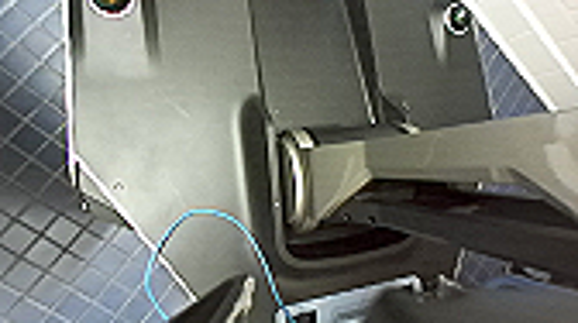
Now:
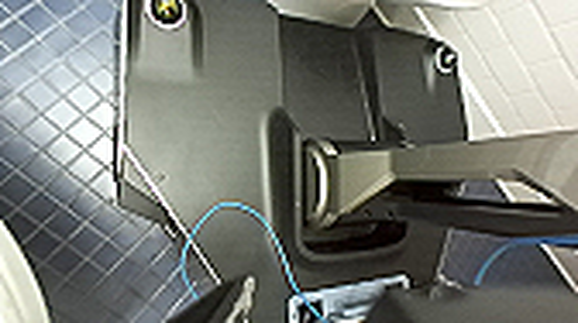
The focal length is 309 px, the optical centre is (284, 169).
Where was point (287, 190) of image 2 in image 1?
[264, 191]
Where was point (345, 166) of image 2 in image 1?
[317, 164]
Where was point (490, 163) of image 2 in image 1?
[483, 165]
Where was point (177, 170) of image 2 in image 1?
[137, 177]
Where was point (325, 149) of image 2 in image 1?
[300, 142]
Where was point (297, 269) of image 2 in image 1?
[280, 279]
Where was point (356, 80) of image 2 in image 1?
[348, 53]
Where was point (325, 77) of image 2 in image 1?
[311, 53]
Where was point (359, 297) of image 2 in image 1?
[359, 304]
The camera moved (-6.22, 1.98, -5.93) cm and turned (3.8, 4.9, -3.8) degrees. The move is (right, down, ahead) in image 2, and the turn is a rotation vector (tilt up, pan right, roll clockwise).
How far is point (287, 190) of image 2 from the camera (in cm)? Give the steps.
In image 1: (264, 191)
Lens distortion: small
Corrected for the turn = (264, 191) rotated by (-3.8, -4.9, 3.8) degrees = (235, 210)
Shift in x = 235 - 287 = -52 px
Pixels from centre = 235 - 284 = -49 px
Depth = (focal length * move right - pixels from centre * move ahead) / shift = (309 * (-6.22) - (-49) * (-5.93)) / (-52) = (-1921.98 - 290.57) / (-52) = -2212.55 / (-52) = 42.5 cm
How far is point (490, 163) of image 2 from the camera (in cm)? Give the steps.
In image 1: (483, 165)
Lens distortion: small
Corrected for the turn = (483, 165) rotated by (-3.8, -4.9, 3.8) degrees = (447, 197)
Shift in x = 447 - 490 = -43 px
Pixels from centre = 447 - 284 = 163 px
Depth = (focal length * move right - pixels from centre * move ahead) / shift = (309 * (-6.22) - 163 * (-5.93)) / (-43) = (-1921.98 - (-966.59)) / (-43) = -955.39 / (-43) = 22.2 cm
